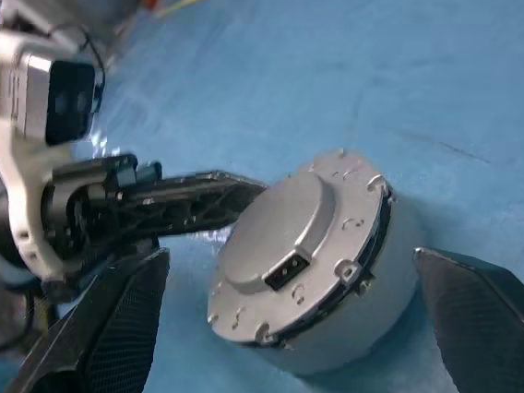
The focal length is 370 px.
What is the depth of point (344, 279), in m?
0.120
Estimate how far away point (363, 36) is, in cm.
28.2
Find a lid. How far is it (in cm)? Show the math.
Position in the image: (281, 240)
Edge pixels: (209, 316), (382, 177)
Span in the image = √((382 − 209)² + (316 − 177)²) = 222 px
True span ≈ 9.0 cm
Distance = focal length × true span ÷ span in the image = 370 × 9.0 ÷ 222 = 15.0 cm
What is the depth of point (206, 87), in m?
0.423
